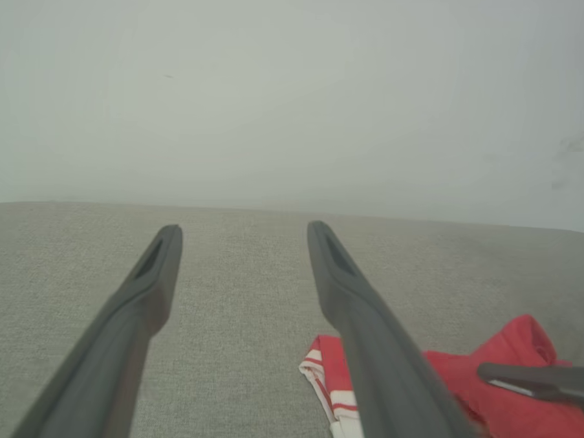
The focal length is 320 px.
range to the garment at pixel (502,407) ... 18 centimetres.
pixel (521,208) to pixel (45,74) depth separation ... 28 centimetres.
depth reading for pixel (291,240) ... 41 centimetres.
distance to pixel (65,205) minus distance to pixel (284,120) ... -16 centimetres.
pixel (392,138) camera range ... 64 centimetres.
